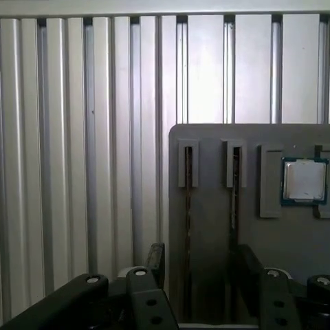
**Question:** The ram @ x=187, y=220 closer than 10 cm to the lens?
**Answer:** no

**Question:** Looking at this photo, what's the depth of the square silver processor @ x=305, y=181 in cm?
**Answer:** about 20.3 cm

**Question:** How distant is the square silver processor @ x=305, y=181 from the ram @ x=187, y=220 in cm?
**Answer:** about 9.7 cm

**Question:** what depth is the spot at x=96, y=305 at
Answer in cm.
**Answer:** about 9.8 cm

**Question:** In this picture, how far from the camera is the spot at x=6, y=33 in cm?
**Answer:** about 23.9 cm

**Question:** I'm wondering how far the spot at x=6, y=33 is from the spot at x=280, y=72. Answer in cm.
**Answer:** about 23.4 cm

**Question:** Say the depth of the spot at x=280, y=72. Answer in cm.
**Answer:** about 22.0 cm

